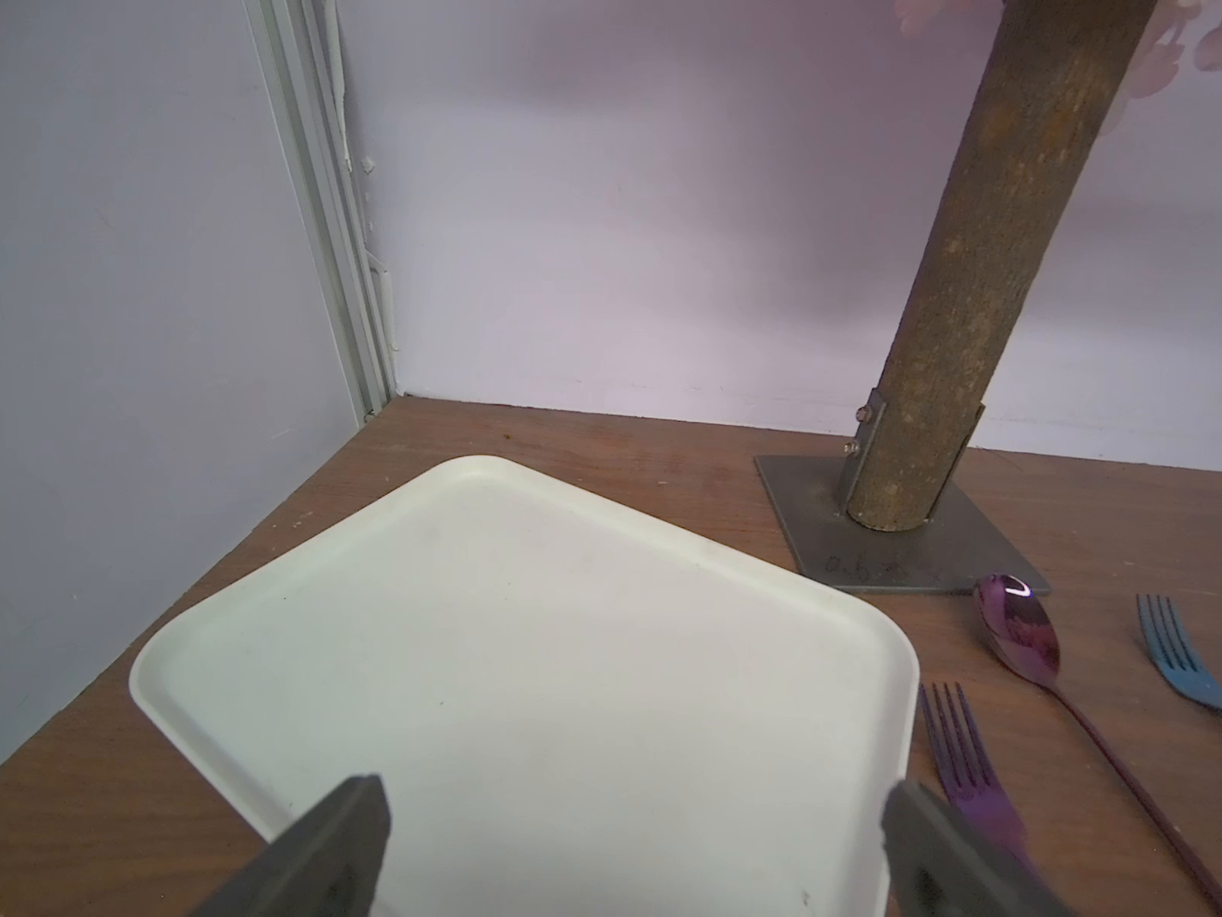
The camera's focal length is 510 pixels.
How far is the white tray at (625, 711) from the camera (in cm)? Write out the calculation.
Physical span: about 38.1 cm
Edges: (130, 686), (916, 686)
Apparent span = 916 - 130 = 786 px
Depth = focal length * physical span / apparent span = 510 * 38.1 / 786 = 24.7 cm
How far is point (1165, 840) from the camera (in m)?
0.203
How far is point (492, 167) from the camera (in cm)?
42.3
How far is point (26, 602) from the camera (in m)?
0.234
